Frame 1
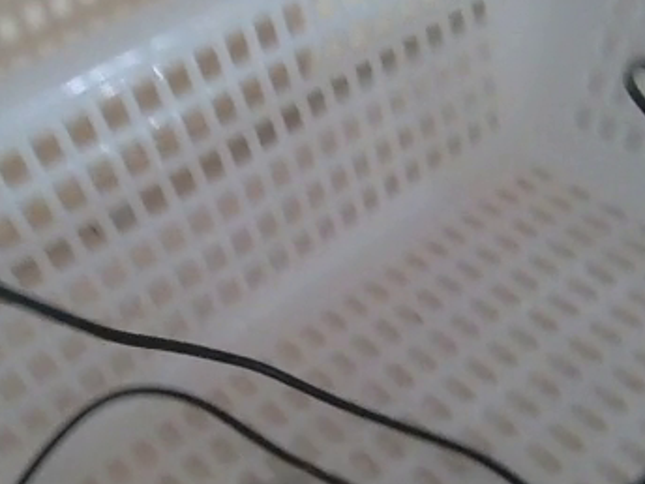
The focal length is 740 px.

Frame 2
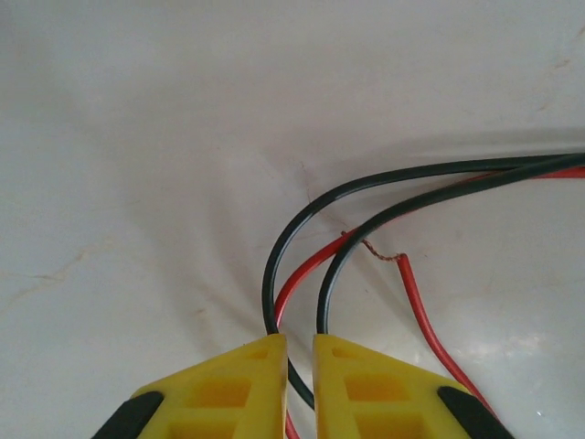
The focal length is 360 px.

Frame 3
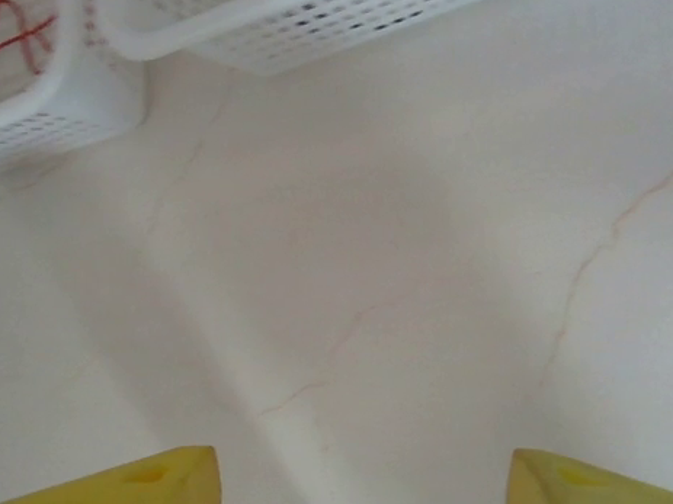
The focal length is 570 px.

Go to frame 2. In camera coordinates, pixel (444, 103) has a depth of 10.0 cm.
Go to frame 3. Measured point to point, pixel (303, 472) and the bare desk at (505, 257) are 16.1 cm apart.
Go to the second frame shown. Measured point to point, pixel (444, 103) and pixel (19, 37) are 12.4 cm apart.
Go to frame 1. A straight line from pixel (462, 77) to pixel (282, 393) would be 13.3 cm long.
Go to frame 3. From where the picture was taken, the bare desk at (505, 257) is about 29.4 cm away.
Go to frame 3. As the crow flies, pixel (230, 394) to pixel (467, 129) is 20.6 cm.
